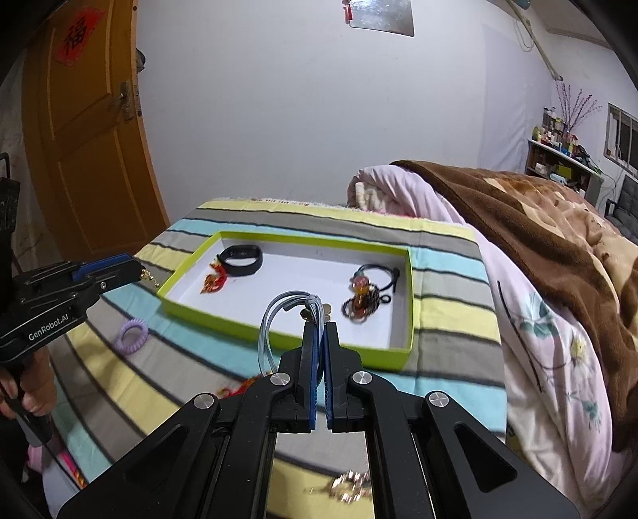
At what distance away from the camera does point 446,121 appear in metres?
1.193

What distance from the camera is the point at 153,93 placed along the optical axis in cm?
84.0

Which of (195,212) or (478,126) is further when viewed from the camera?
(478,126)

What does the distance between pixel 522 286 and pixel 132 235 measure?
4.807ft

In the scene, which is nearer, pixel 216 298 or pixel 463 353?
pixel 463 353

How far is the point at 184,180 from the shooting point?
1.202 metres

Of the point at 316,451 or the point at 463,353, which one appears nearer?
the point at 316,451

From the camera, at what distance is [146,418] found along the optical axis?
0.157 metres

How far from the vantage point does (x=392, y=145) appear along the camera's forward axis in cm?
126.8

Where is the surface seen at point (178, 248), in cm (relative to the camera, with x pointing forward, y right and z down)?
(38.5, -24.5, -3.4)

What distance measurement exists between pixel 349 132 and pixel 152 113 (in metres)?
1.119

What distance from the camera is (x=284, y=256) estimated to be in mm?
343

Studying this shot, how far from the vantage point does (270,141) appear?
1.166 metres

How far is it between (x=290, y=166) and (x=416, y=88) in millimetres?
892

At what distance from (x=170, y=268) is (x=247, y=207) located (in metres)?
0.218

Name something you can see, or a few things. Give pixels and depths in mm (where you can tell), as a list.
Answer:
- wooden door [100,132]
- black wristband [241,260]
- black tie [363,302]
- gold chain [150,276]
- purple spiral tie [132,331]
- green-rimmed white box [223,319]: 218 mm

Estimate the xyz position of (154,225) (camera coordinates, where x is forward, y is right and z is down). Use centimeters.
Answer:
(96.4, -77.0, -20.1)

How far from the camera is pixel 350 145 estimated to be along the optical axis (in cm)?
124.5
